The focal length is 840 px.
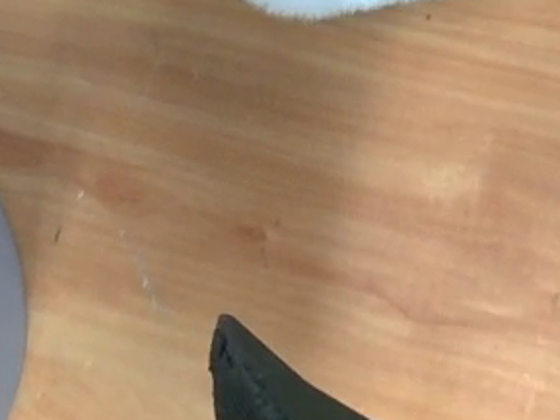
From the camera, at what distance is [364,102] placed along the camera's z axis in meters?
0.29

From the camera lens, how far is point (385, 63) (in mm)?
289

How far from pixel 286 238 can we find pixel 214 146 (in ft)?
0.13

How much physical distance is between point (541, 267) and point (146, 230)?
130 mm

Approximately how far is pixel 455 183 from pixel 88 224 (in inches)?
4.97

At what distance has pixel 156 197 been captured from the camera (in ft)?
0.97

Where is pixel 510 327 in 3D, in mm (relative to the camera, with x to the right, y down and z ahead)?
(72, 38, 289)

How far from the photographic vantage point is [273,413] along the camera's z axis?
0.10m

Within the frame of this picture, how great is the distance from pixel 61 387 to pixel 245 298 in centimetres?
7.8

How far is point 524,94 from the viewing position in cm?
28.6

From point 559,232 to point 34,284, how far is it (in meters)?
0.18

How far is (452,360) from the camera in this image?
0.956 ft

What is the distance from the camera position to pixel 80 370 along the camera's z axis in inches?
11.88

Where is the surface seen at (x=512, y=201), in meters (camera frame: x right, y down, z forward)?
(0.072, -0.003, 0.288)

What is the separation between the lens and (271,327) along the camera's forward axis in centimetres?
29.6

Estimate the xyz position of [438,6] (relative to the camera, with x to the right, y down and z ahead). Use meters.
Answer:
(0.049, -0.065, 0.286)

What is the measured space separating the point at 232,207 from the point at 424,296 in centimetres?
7.0

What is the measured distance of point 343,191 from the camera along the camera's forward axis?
0.29 metres
